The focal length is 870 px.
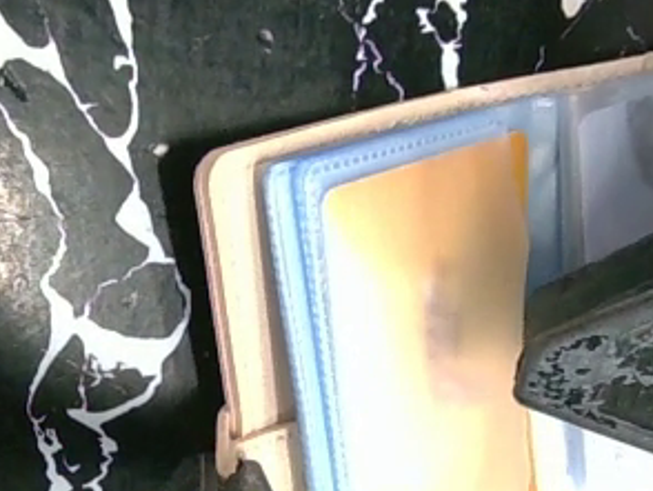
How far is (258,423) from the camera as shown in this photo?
0.480ft

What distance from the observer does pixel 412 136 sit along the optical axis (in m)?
0.154

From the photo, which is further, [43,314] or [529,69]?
[529,69]

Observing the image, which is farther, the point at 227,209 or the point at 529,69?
the point at 529,69

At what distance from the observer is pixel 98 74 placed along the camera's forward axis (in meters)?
0.134

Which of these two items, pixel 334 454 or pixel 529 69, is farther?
pixel 529 69

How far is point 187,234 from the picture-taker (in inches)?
5.72

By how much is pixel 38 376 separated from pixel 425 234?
0.071m

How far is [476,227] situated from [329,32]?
0.044m

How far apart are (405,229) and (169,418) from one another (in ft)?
0.173

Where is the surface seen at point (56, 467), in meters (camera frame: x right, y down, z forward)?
(-0.045, 0.037, 0.137)

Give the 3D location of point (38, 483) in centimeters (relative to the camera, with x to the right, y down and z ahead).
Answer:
(-4.8, 3.9, 13.6)

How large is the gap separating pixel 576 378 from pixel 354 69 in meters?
0.066

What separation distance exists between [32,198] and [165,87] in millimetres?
28

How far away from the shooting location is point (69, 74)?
13.2cm

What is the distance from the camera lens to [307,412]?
0.147 m

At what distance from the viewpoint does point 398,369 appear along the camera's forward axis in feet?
0.518

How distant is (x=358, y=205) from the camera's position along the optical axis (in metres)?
0.147

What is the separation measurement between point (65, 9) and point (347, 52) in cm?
5.0

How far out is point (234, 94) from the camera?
5.78 inches

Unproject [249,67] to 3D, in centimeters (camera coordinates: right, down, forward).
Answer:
(-1.3, -2.9, 14.8)
